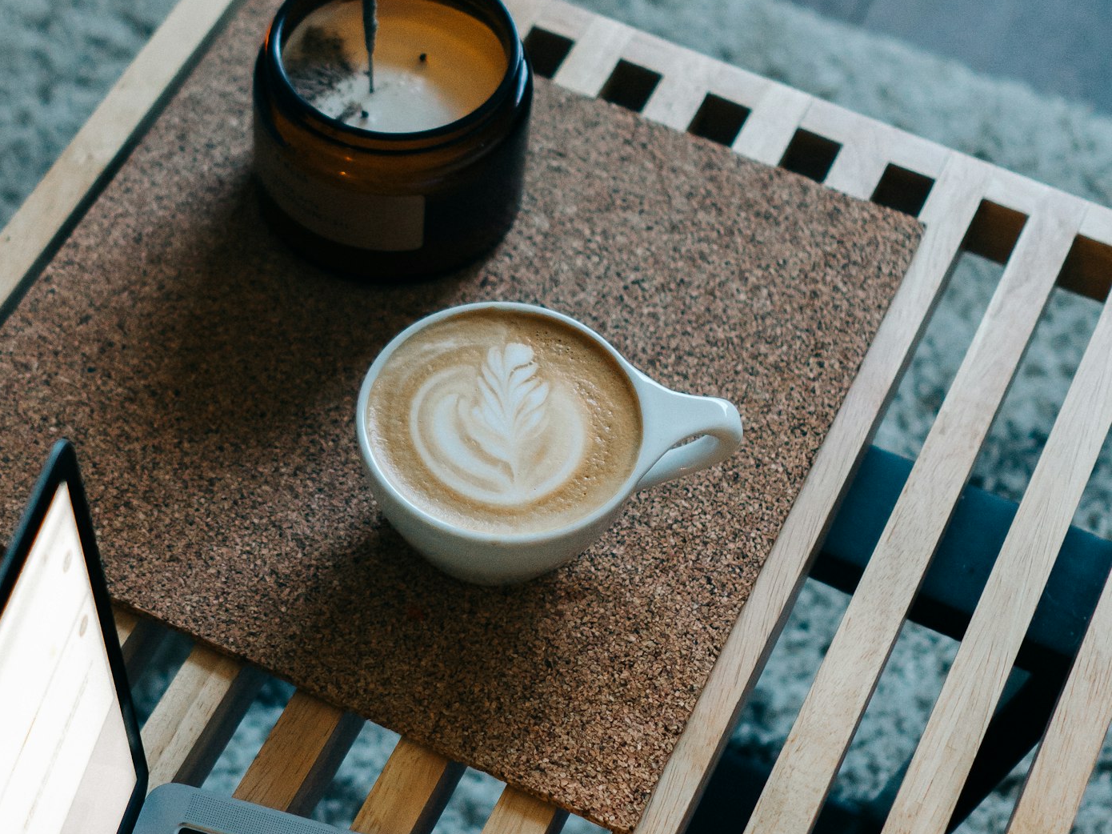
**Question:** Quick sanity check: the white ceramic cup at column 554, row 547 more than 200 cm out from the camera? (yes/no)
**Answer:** no

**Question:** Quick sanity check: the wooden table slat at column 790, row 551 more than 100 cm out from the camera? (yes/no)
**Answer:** no

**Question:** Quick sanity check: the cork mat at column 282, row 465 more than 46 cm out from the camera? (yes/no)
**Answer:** yes

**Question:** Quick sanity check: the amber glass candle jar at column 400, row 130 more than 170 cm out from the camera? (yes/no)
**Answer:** no

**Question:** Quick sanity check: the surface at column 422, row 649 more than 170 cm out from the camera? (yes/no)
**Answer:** no

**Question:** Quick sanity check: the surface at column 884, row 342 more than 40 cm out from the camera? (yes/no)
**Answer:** yes

